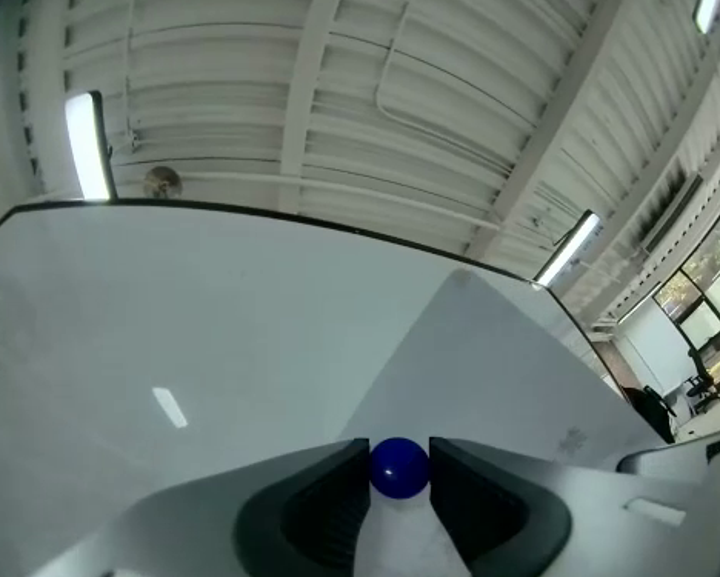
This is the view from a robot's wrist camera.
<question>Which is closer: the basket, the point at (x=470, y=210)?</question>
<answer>not in this picture</answer>
<question>what depth is the point at (x=594, y=239) at</question>
<answer>roughly 1873 millimeters</answer>
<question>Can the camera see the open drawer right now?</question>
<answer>no</answer>
<question>How far does the camera sit from the small blue magnet?</question>
<answer>roughly 78 millimeters</answer>
